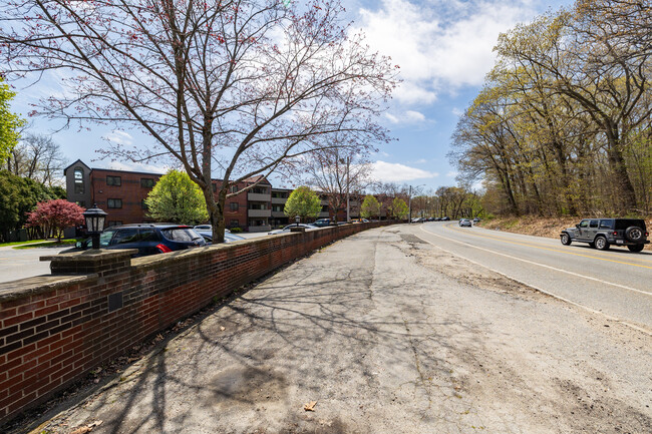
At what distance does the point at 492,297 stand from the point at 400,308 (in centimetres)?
224

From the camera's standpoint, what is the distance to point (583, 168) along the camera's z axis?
24.8m

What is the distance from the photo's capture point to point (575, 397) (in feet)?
8.48

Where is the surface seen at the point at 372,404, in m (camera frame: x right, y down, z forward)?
(0.42, 1.68, 2.51)

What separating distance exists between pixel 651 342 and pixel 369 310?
3798 millimetres

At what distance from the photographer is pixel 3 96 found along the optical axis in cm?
1648

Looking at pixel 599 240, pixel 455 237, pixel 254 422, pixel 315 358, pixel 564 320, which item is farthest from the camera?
pixel 455 237

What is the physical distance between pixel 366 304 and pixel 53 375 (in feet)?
14.5

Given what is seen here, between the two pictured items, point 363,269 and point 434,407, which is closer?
point 434,407

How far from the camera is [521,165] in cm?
3253

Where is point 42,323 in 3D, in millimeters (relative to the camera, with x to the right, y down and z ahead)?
(-2588, 971, 2553)

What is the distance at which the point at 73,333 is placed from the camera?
2.85 meters

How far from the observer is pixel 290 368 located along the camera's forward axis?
10.3 ft

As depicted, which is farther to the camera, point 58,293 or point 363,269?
point 363,269

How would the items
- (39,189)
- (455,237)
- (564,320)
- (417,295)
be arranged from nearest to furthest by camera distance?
(564,320)
(417,295)
(455,237)
(39,189)

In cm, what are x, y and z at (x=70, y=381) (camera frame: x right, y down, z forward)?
(-257, 166, 281)

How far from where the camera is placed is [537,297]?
5895mm

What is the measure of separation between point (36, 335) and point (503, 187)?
48857 mm

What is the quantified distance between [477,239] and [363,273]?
16892 mm

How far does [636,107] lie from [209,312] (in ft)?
107

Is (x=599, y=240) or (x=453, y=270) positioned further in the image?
(x=599, y=240)

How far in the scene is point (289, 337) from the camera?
4008 mm

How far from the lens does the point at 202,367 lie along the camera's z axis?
3.23 meters
